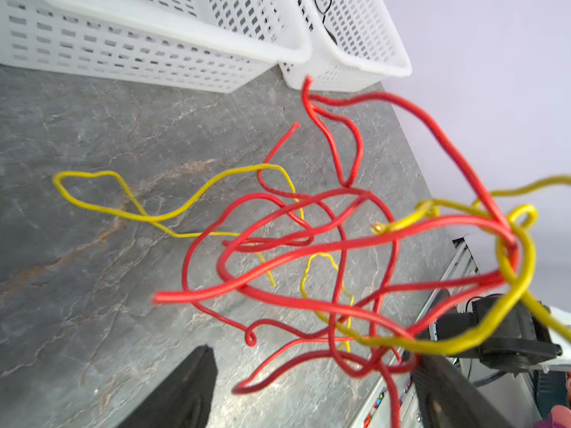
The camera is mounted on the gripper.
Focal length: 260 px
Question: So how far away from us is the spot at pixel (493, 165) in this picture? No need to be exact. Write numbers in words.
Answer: fifty-three centimetres

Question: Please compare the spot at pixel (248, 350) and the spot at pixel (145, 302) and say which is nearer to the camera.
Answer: the spot at pixel (145, 302)

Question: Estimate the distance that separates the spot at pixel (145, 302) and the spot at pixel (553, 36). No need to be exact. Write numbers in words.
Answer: seventy-four centimetres

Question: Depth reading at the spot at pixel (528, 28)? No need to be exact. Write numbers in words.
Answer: forty-five centimetres

